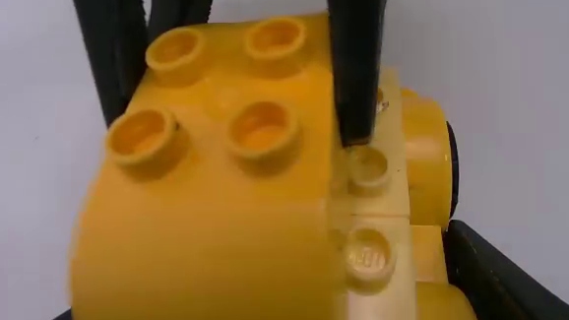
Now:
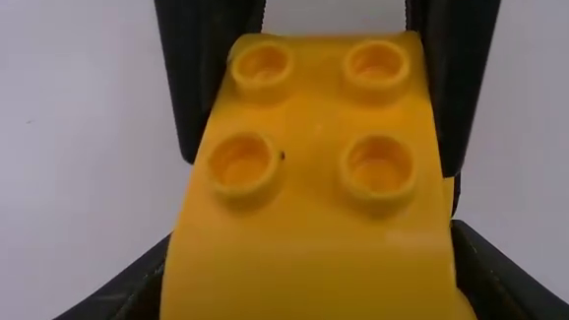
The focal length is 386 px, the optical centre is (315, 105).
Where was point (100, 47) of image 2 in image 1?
hidden
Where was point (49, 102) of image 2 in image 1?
[46, 121]
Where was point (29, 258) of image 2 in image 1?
[27, 261]
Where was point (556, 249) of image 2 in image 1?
[516, 221]
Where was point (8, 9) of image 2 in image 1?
[11, 41]
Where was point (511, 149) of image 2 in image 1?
[474, 129]
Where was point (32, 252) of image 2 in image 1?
[30, 255]
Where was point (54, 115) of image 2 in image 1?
[51, 132]
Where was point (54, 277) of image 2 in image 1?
[49, 276]
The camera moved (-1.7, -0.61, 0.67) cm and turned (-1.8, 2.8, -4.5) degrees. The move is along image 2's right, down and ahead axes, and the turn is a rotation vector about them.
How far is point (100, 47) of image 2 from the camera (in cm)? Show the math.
In image 1: hidden, so can't triangulate
Depth by eye ≈ 15.6 cm
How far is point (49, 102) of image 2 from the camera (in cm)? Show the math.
In image 1: (46, 121)
Lens distortion: small
Corrected for the turn = (46, 121) rotated by (1.8, -2.8, 4.5) degrees = (17, 87)
Shift in x = 17 - 49 = -32 px
Pixels from centre = 17 - 315 = -298 px
Depth = (focal length × move right - pixels from centre × move ahead) / shift = (386 × (-1.7) - (-298) × 0.67) / (-32) = (-656.2 - (-199.66)) / (-32) = -456.54 / (-32) = 14.3 cm
